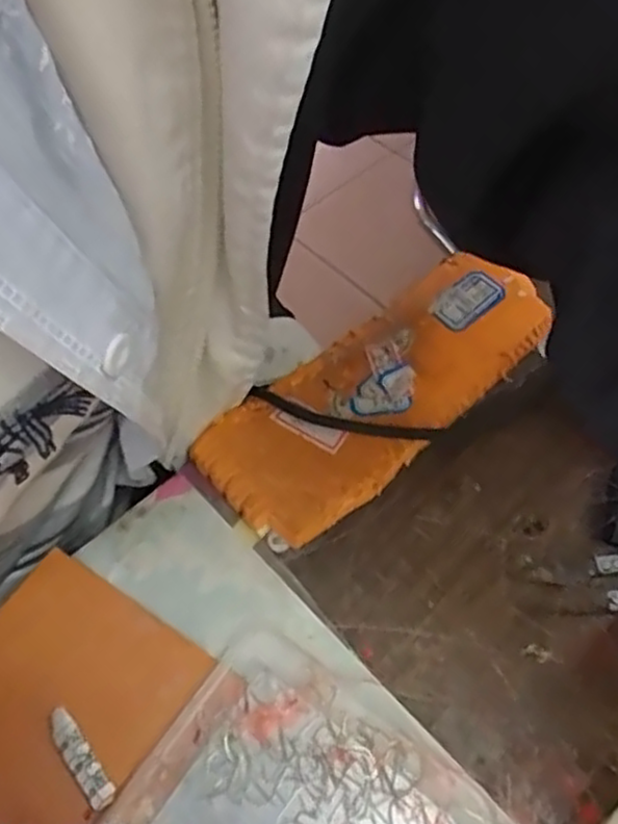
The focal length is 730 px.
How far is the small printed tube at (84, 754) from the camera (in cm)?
25.5
